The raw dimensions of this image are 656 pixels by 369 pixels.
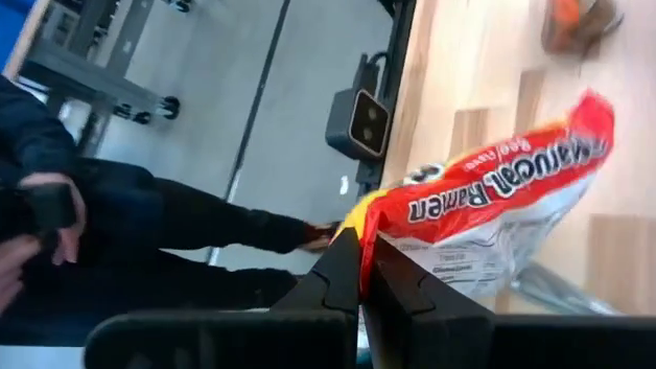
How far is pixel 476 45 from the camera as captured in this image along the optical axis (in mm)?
269

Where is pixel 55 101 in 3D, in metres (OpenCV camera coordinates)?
(-1.969, -0.597, 2.430)

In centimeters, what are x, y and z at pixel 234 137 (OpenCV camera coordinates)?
(-56.3, -28.3, 204.2)

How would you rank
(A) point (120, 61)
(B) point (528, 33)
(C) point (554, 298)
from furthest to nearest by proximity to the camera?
(A) point (120, 61) > (B) point (528, 33) > (C) point (554, 298)

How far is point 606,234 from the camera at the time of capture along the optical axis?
0.603 ft

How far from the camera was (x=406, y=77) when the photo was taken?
11.95 inches

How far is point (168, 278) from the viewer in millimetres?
768

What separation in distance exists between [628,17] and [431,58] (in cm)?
12.7

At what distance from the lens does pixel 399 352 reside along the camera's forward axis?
65mm

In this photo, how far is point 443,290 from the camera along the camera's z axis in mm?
65

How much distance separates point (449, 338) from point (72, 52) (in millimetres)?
2916

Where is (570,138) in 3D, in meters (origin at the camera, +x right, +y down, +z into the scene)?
(0.085, -0.016, 0.118)

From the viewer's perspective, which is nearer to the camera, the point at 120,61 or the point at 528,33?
the point at 528,33

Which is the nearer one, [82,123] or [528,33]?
[528,33]

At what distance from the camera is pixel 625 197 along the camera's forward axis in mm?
184

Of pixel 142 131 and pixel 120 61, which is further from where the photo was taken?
pixel 142 131

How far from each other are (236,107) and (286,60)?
0.449 meters

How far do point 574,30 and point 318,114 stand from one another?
147.6 cm

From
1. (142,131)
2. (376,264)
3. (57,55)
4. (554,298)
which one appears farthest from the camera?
(142,131)

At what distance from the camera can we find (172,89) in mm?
2835

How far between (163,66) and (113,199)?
9.335 ft

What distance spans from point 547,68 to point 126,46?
3.197 m

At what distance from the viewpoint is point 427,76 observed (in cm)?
28.9
